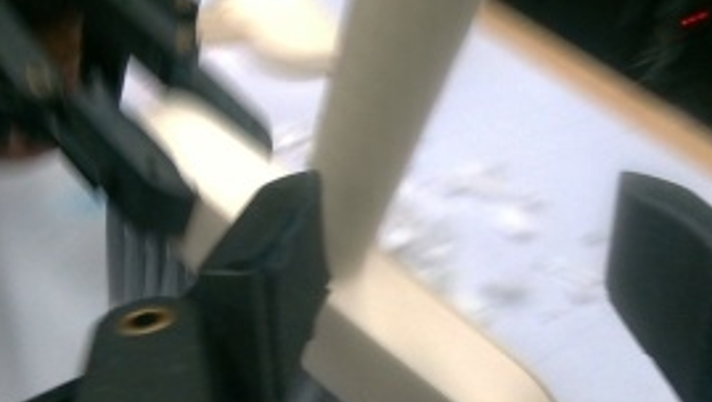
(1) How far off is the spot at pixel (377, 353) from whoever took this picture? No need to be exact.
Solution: 13 centimetres
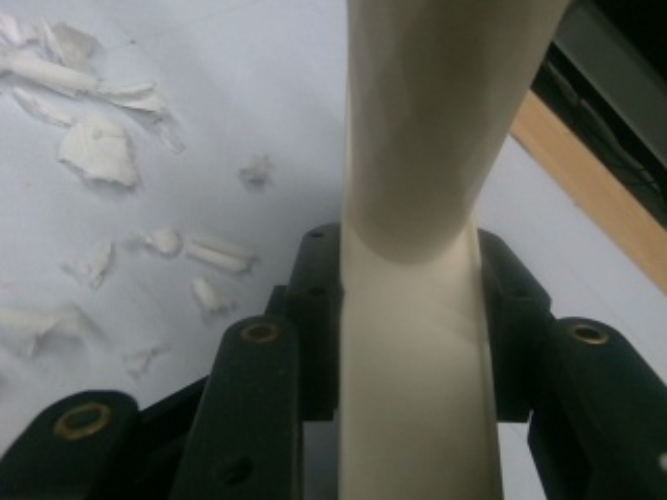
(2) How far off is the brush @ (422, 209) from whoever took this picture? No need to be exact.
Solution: 9 centimetres
